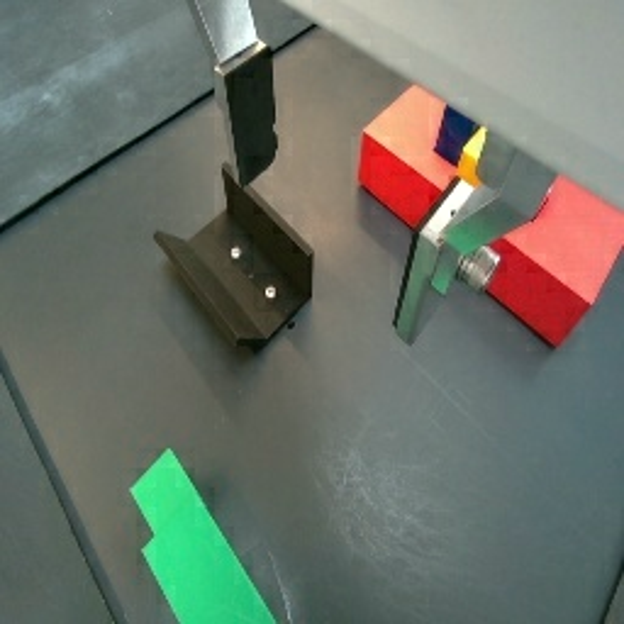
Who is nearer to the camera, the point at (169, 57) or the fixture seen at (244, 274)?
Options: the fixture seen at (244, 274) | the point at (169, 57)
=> the fixture seen at (244, 274)
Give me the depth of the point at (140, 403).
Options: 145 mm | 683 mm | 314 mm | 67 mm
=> 314 mm
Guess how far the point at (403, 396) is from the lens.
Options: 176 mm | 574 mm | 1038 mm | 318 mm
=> 318 mm
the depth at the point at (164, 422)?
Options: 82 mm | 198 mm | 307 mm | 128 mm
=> 307 mm
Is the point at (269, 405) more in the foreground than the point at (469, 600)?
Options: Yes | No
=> No
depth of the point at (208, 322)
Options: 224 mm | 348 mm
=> 348 mm
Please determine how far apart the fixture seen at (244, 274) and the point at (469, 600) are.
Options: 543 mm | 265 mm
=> 265 mm
